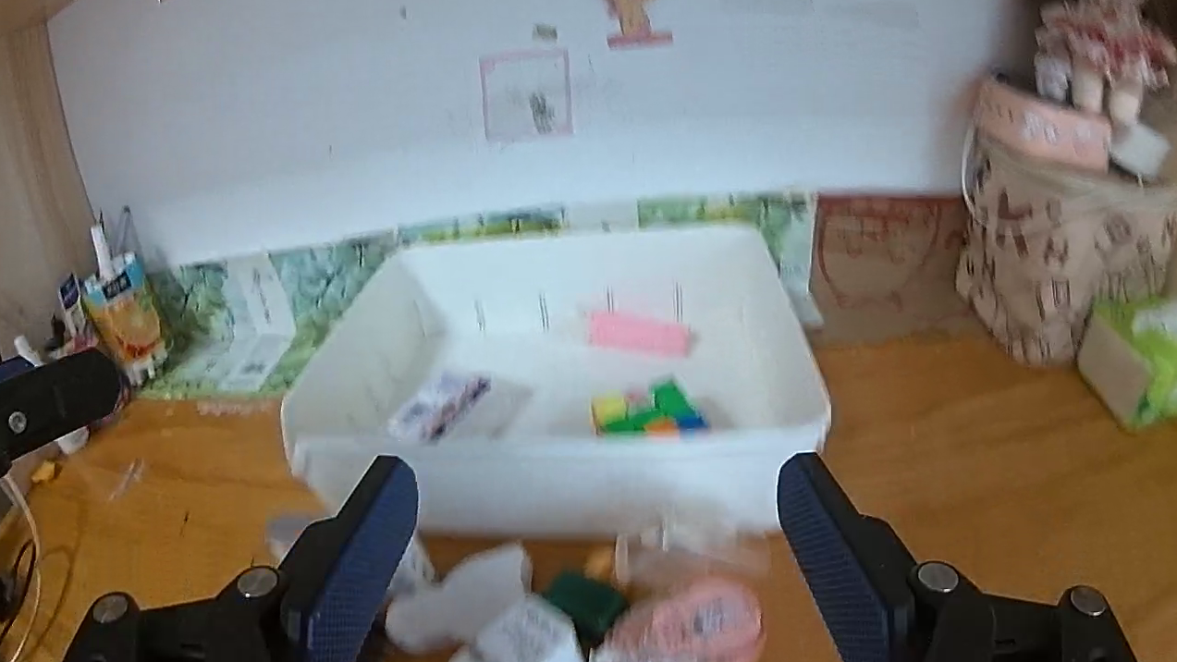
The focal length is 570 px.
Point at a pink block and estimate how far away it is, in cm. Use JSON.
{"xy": [614, 330], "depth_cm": 46.9}
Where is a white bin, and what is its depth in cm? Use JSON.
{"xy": [526, 464], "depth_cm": 27.4}
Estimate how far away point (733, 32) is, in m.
0.403
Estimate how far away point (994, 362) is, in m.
0.398
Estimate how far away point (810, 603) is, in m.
0.260
